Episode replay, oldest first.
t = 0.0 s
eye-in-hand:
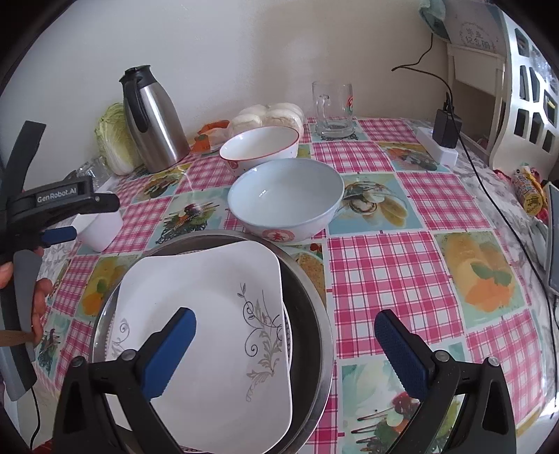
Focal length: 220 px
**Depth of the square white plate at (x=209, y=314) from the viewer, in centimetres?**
From the viewpoint of this photo, the square white plate at (x=209, y=314) is 17.3 cm away.

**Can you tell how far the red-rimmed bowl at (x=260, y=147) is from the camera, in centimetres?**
Along the camera's viewing axis, the red-rimmed bowl at (x=260, y=147) is 32.2 cm out.

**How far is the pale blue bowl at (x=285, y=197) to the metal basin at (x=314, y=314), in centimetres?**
From the pale blue bowl at (x=285, y=197) to the metal basin at (x=314, y=314) it is 13.9 cm.

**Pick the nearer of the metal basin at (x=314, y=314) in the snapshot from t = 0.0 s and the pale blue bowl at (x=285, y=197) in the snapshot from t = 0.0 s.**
Comparing the metal basin at (x=314, y=314) in the snapshot from t = 0.0 s with the pale blue bowl at (x=285, y=197) in the snapshot from t = 0.0 s, the nearer to the camera is the metal basin.

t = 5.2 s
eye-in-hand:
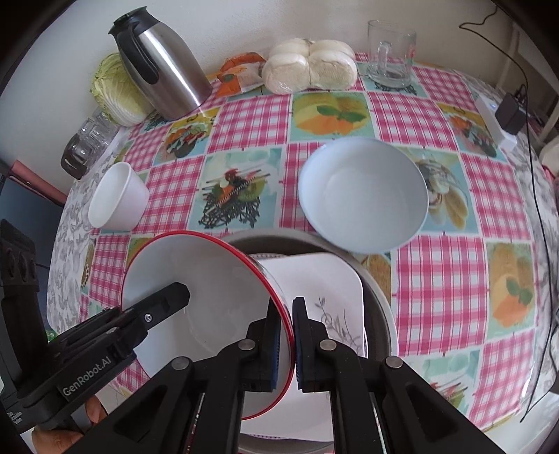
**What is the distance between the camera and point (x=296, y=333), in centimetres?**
Point (x=296, y=333) is at a depth of 9.0 cm.

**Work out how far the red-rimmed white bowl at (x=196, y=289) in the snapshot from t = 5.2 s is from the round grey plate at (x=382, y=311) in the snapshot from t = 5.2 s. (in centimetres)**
The distance of the red-rimmed white bowl at (x=196, y=289) in the snapshot from t = 5.2 s from the round grey plate at (x=382, y=311) in the snapshot from t = 5.2 s is about 14.8 cm.

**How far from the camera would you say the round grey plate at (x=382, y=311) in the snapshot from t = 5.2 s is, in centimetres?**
The round grey plate at (x=382, y=311) in the snapshot from t = 5.2 s is at a depth of 15.6 cm.

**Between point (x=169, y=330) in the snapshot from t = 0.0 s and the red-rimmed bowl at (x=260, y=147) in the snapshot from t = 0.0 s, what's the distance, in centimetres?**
Straight-line distance, point (x=169, y=330) in the snapshot from t = 0.0 s to the red-rimmed bowl at (x=260, y=147) in the snapshot from t = 0.0 s: 31.3 cm.

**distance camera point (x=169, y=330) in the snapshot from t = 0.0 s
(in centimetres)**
From the lens, point (x=169, y=330) in the snapshot from t = 0.0 s is about 8.1 cm away.

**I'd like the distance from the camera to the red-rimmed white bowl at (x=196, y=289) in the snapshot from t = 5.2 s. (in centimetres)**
The camera sees the red-rimmed white bowl at (x=196, y=289) in the snapshot from t = 5.2 s at a depth of 15.0 cm.

